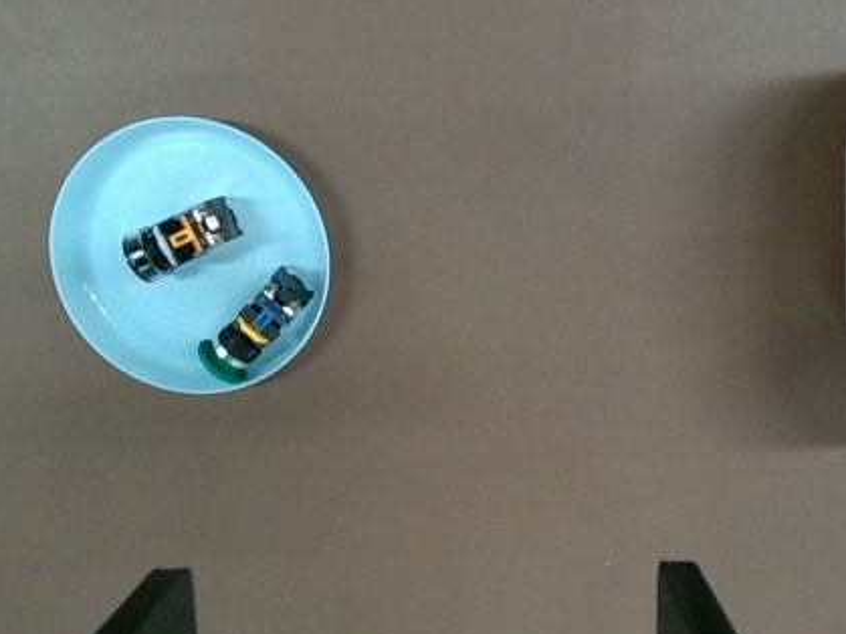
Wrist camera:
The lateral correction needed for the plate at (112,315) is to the left.
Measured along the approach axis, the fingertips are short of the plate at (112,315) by 37.6cm.
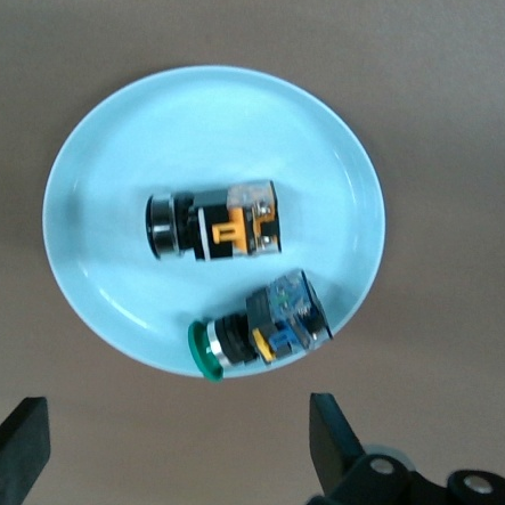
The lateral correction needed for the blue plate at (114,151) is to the left.
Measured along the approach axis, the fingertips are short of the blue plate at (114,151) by 8.6cm.
